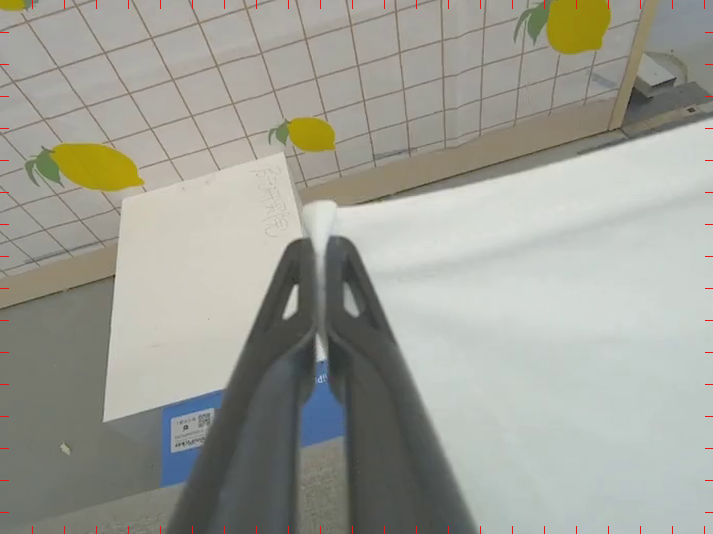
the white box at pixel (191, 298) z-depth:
52.4 cm
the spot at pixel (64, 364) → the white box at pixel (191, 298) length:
29.8 cm
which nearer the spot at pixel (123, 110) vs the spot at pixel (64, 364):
the spot at pixel (123, 110)
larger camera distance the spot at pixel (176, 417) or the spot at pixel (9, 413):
the spot at pixel (9, 413)
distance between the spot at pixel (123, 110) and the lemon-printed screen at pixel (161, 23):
11.5 cm
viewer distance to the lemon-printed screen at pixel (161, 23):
45.9 cm
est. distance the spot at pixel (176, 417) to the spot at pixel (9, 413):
36.6 cm
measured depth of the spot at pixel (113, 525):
23.3 cm
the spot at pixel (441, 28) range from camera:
55.0 cm
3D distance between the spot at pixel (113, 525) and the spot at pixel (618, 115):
78.3 cm
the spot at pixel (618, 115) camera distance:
74.2 cm
